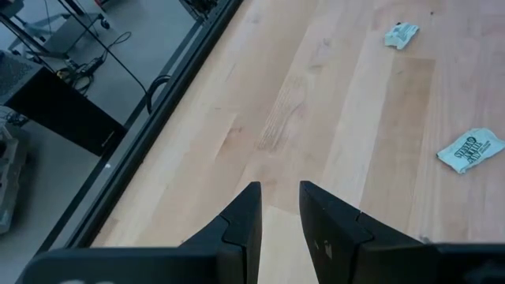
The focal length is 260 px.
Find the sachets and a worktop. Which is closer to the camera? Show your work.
Sachets: at (469, 150), depth ≈ 26.6 cm
Worktop: at (346, 118), depth ≈ 32.5 cm
Compare the depths: 26.6 < 32.5
Closer to the camera: sachets
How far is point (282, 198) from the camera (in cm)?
29.7
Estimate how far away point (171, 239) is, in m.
0.309
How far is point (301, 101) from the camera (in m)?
0.358
